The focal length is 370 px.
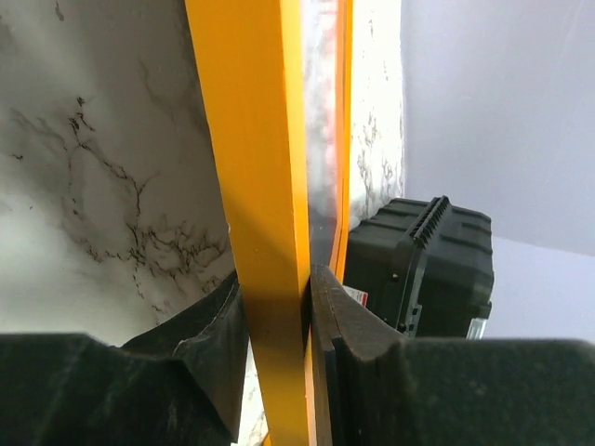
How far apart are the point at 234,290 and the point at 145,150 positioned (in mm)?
119

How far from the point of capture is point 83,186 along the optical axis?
6.52 inches

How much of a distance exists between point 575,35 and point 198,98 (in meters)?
0.58

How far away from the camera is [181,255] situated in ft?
0.78

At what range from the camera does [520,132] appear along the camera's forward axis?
2.246 ft

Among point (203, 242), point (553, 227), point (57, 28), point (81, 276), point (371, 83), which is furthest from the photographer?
point (553, 227)

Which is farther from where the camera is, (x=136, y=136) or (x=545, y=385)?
(x=136, y=136)

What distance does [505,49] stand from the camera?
0.57 m

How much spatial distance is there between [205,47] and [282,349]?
0.319 feet

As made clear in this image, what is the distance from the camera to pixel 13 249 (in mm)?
146

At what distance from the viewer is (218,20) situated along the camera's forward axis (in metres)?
0.07

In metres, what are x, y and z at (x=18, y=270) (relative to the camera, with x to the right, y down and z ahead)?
(-0.117, 0.018, 0.149)

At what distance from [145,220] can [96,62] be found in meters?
0.08

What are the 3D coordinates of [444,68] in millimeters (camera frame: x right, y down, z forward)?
(256, -281, 637)

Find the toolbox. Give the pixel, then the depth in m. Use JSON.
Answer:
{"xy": [418, 269], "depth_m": 0.449}

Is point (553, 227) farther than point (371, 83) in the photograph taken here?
Yes

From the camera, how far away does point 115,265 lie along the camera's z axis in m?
0.19

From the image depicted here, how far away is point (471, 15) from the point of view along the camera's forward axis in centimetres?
54.5
